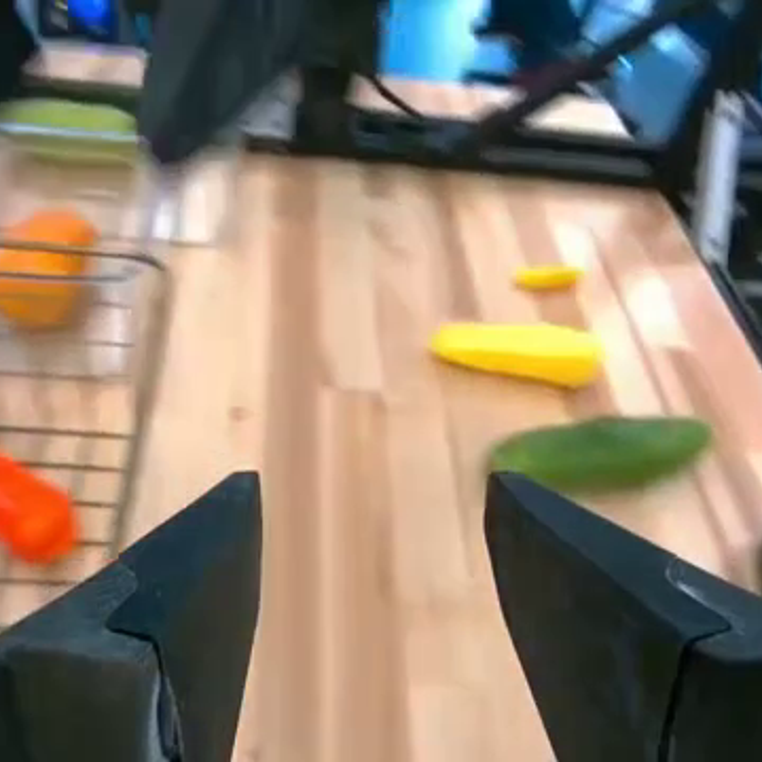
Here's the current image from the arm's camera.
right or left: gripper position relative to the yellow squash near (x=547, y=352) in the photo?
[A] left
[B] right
[A]
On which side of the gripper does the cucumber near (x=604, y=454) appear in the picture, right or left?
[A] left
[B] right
[B]
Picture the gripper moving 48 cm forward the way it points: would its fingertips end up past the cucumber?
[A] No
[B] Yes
[B]
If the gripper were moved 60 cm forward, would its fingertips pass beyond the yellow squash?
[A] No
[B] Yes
[B]
